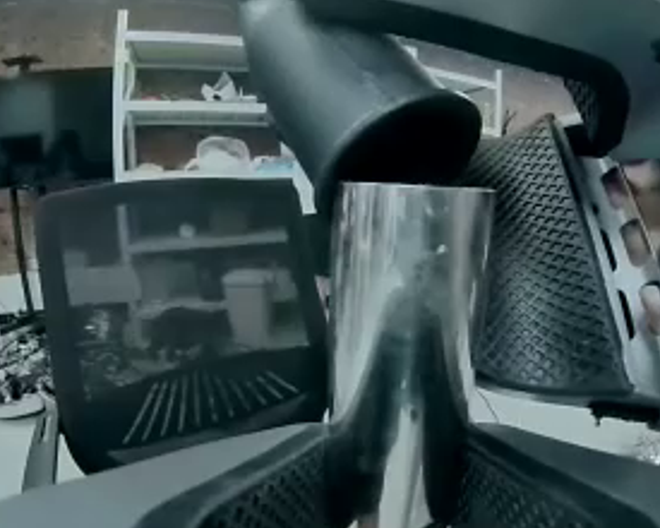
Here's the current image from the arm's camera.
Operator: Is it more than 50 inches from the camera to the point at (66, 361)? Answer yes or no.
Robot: no
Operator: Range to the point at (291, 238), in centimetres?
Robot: 75.6
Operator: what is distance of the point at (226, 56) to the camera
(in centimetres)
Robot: 249.7
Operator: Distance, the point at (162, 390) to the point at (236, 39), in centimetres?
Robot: 238.1
